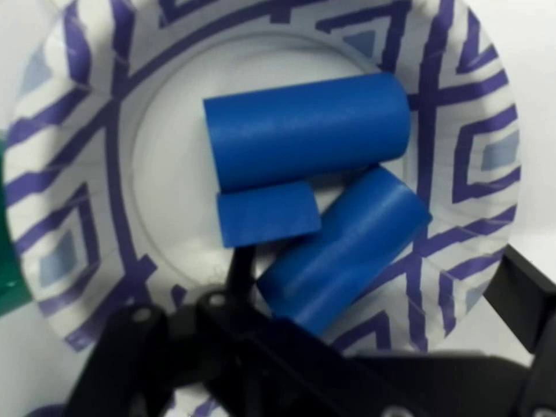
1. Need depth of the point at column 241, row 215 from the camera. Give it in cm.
Approx. 14.4 centimeters
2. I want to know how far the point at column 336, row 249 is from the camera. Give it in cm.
Approx. 15.0 centimeters
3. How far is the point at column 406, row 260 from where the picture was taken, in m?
Approx. 0.163 meters
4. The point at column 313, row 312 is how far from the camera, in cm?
Approx. 14.9 centimeters
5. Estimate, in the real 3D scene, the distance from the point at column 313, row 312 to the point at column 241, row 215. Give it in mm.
Approx. 43 millimeters
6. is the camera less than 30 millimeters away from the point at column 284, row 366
No
